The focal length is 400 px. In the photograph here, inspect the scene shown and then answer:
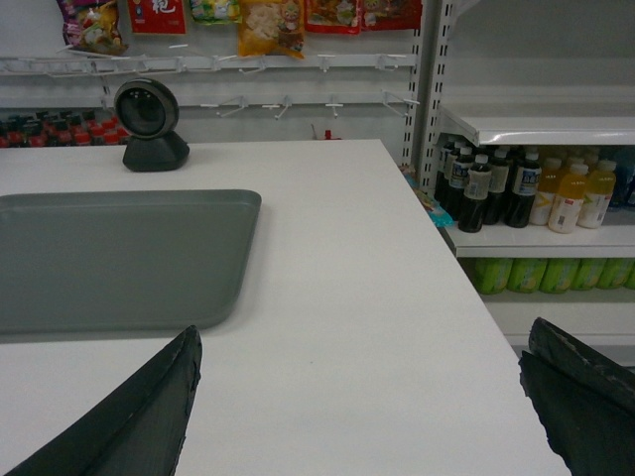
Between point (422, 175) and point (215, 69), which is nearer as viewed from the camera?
point (215, 69)

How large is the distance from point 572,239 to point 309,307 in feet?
3.187

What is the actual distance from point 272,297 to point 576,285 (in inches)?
48.61

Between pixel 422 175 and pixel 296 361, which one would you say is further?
pixel 422 175

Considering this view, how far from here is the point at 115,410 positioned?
70 millimetres

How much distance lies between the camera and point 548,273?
122.2 cm

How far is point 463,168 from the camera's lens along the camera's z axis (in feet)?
3.464

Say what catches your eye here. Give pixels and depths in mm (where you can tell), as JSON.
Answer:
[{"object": "white shelf", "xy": [536, 124]}, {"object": "checkout", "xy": [347, 297], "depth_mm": 355}, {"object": "silver tray", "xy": [109, 258]}]

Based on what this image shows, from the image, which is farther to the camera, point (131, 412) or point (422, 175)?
point (422, 175)

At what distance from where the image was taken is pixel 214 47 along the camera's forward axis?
107.7 centimetres

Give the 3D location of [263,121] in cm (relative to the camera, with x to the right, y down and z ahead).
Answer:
(-18.0, -37.0, 118.6)

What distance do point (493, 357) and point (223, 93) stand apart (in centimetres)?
107.3

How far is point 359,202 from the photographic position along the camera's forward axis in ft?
1.752

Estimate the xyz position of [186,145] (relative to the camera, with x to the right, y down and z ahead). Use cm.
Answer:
(-23.2, -16.9, 67.0)

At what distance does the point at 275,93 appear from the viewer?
1140 millimetres

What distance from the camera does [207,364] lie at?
0.287 m

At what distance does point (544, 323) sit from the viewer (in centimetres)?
9.6

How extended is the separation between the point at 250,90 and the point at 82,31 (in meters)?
0.436
